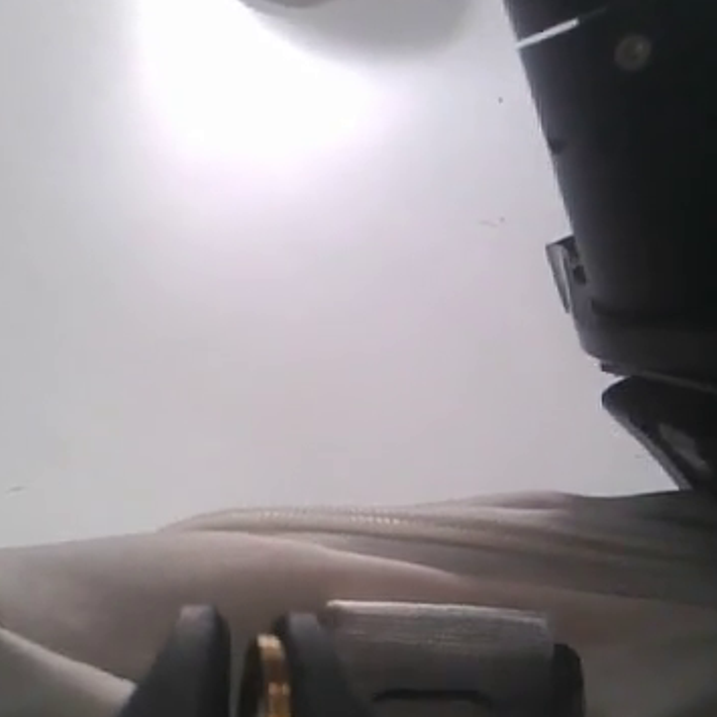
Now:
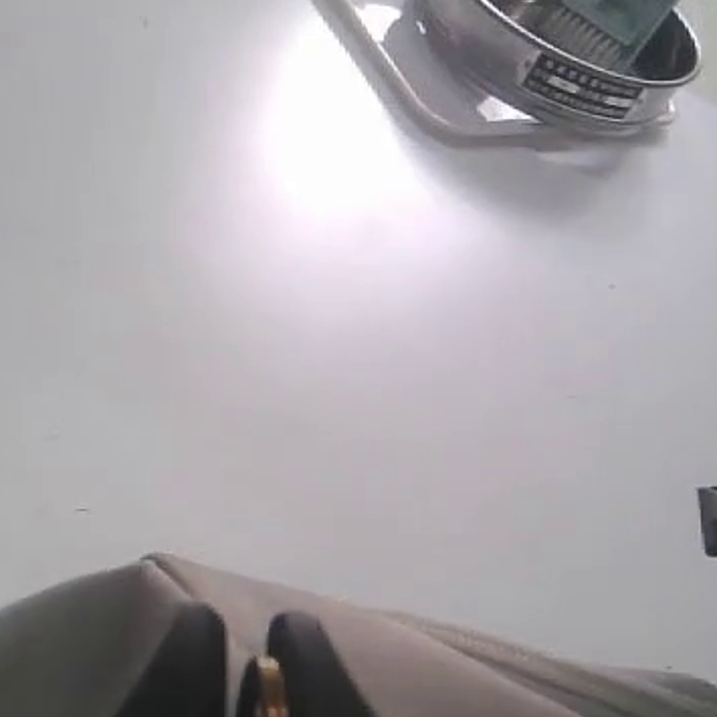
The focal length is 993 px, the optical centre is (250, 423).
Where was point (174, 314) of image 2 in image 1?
[57, 266]
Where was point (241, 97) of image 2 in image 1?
[69, 25]
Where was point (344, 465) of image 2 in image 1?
[269, 363]
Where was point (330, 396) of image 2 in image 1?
[238, 300]
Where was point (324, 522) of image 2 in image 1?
[263, 425]
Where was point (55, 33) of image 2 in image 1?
out of view
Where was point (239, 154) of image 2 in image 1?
[82, 83]
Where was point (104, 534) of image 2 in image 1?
[43, 505]
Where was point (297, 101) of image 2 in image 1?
[129, 11]
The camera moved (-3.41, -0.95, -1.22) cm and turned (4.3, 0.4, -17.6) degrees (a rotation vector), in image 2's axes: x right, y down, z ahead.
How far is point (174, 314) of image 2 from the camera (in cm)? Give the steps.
Same point in image 1: (57, 266)
Lens distortion: small
Without the rotation = (57, 266) rotated by (-4.3, -0.4, 17.6) degrees = (97, 289)
Disparity in x = 97 - 174 = -77 px
Pixels from centre = 97 - 250 = -153 px
Depth = (focal length * move right - pixels from centre * move ahead) / disparity = (993 * (-3.41) - (-153) * (-1.22)) / (-77) = (-3386.13 - 186.66) / (-77) = -3572.79 / (-77) = 46.4 cm
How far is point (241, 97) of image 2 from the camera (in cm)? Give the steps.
Same point in image 1: (69, 25)
Lens distortion: small
Without the rotation = (69, 25) rotated by (-4.3, -0.4, 17.6) degrees = (181, 72)
Disparity in x = 181 - 241 = -60 px
Pixels from centre = 181 - 250 = -69 px
Depth = (focal length * move right - pixels from centre * move ahead) / disparity = (993 * (-3.41) - (-69) * (-1.22)) / (-60) = (-3386.13 - 84.18) / (-60) = -3470.31 / (-60) = 57.8 cm
